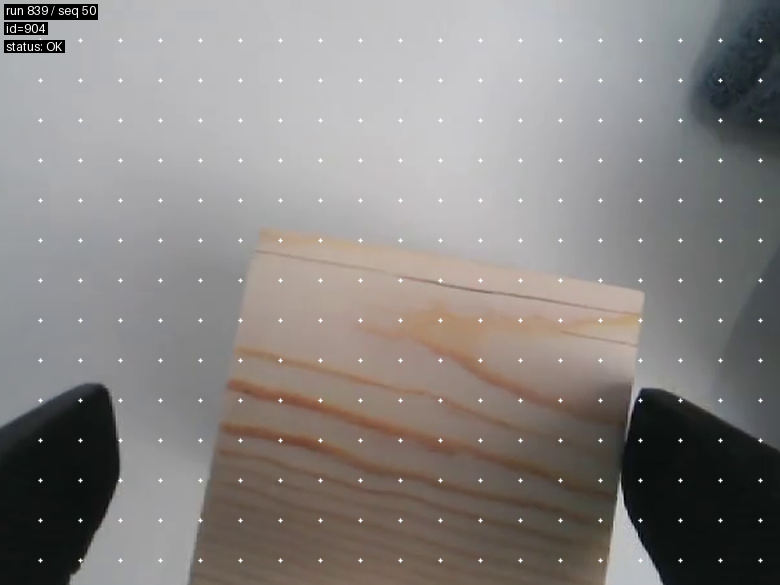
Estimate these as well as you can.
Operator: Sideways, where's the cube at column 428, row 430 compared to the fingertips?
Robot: 0.010 m right
